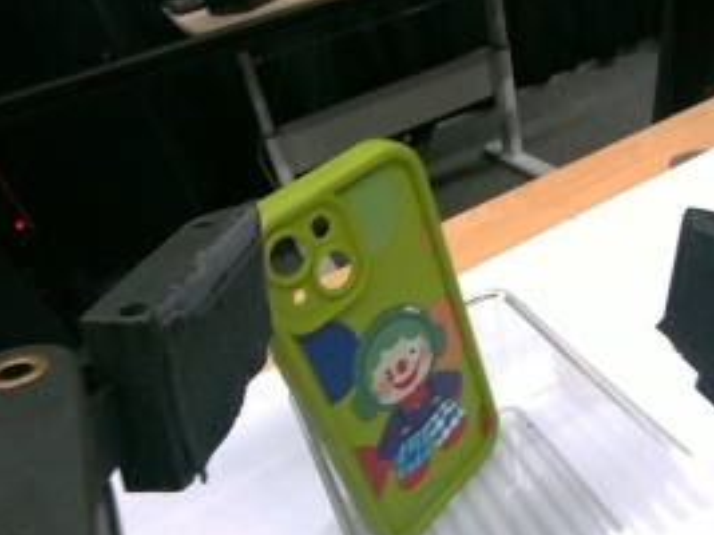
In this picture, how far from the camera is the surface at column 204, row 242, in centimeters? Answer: Maybe 9.5 centimeters.
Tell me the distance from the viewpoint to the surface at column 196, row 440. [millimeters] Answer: Somewhere near 81 millimeters.
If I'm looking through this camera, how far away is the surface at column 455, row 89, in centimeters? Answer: Depth: 179.6 centimeters.
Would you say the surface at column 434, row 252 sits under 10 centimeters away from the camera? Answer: No
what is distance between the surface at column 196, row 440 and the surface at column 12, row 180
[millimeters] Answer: roughly 1814 millimeters
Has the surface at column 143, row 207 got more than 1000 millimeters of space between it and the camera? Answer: Yes
